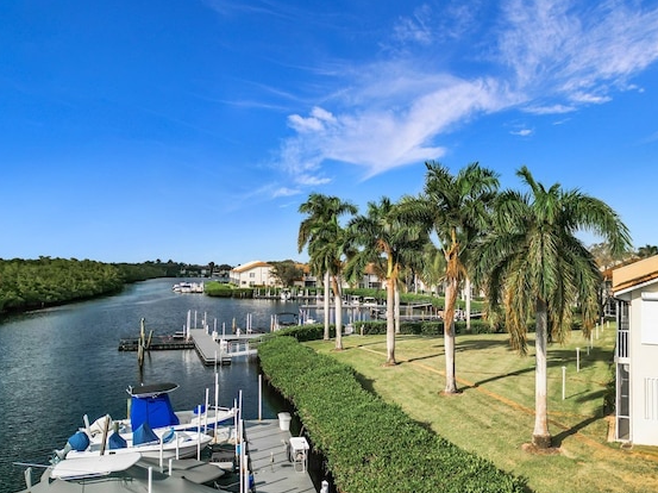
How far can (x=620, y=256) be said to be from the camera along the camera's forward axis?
595 inches

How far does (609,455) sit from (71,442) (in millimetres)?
19026

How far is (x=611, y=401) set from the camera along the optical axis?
67.5 feet

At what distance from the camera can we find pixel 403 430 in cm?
1459

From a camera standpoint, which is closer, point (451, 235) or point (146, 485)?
point (146, 485)

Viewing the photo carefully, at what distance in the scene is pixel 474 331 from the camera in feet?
166

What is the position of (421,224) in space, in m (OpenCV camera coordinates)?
(4.65, -1.09, 24.37)

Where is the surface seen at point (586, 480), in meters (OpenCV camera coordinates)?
(7.20, 6.55, 13.32)

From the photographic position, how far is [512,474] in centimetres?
1380

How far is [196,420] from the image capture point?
22772mm

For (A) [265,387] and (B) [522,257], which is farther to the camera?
(A) [265,387]

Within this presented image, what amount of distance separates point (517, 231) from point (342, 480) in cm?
968

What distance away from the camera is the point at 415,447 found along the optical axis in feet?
43.9

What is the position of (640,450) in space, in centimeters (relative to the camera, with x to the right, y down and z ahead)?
(998, 653, 1523)

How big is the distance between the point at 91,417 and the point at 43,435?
319 centimetres

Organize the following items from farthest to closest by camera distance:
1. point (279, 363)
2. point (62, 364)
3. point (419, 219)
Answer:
point (62, 364)
point (279, 363)
point (419, 219)

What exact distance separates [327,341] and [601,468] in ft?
103

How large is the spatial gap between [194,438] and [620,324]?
18140mm

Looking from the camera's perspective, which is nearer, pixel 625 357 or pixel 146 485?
pixel 146 485

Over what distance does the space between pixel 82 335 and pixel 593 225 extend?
60333 mm

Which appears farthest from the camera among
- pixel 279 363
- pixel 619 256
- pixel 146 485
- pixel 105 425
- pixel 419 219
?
pixel 279 363

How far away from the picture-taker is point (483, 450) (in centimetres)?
1603

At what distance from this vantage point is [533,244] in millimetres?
15018
